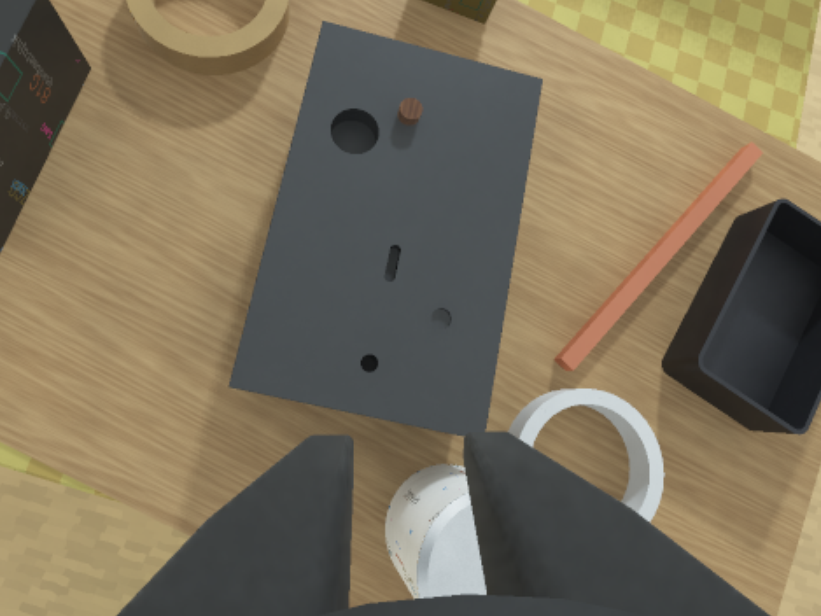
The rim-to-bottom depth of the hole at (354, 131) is 16 millimetres.
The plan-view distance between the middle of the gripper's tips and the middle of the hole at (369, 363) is 32 millimetres.
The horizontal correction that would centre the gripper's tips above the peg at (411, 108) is 172 millimetres.
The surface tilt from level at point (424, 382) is 0°.
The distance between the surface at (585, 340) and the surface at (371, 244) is 163 millimetres.
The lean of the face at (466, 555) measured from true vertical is 90°.
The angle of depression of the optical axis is 77°.
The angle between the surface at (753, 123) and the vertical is 84°.
